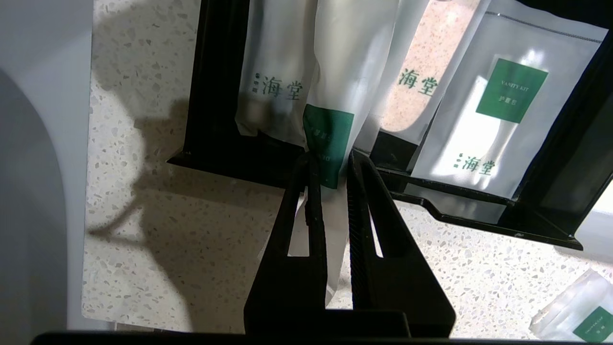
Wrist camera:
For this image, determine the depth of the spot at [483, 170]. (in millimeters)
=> 181mm
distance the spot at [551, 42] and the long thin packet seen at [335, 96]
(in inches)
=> 5.0in
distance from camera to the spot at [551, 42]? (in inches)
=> 6.2in
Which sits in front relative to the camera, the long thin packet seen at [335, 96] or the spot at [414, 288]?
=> the spot at [414, 288]
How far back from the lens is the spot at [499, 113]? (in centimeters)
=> 16.8cm
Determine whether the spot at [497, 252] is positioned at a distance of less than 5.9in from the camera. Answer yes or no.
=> no
